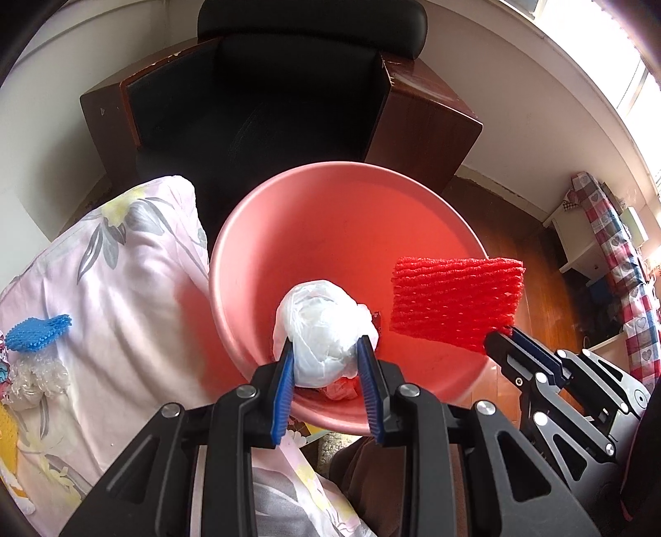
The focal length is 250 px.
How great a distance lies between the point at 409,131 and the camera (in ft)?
1.204

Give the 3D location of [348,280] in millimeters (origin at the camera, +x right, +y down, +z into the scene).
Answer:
(28, -1, 360)

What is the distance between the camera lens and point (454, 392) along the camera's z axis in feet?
0.475

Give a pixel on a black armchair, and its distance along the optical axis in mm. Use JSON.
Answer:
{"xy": [265, 103], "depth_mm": 568}

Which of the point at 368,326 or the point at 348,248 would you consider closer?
the point at 368,326

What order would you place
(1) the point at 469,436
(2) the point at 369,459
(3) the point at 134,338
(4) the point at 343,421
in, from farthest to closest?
(2) the point at 369,459 → (3) the point at 134,338 → (4) the point at 343,421 → (1) the point at 469,436

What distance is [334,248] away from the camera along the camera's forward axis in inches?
12.43

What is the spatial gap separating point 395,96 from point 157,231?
0.380m

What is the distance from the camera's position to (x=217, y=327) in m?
0.135

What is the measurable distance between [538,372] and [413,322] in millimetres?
89

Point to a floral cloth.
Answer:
[103,281]

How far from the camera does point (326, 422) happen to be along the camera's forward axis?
120mm

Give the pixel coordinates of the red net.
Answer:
[455, 304]

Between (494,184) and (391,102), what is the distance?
3.952 ft

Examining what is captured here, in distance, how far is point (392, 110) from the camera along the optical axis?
0.338m

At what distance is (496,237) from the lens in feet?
3.342

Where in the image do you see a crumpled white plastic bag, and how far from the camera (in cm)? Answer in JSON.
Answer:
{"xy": [324, 326], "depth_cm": 11.3}

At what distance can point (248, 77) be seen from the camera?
0.612 meters

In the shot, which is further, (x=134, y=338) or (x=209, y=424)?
(x=134, y=338)

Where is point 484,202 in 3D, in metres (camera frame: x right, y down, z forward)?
(0.829, -0.416, 1.126)

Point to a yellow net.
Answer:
(6, 434)

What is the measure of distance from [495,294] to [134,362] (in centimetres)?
24.8

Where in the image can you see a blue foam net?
[39, 333]
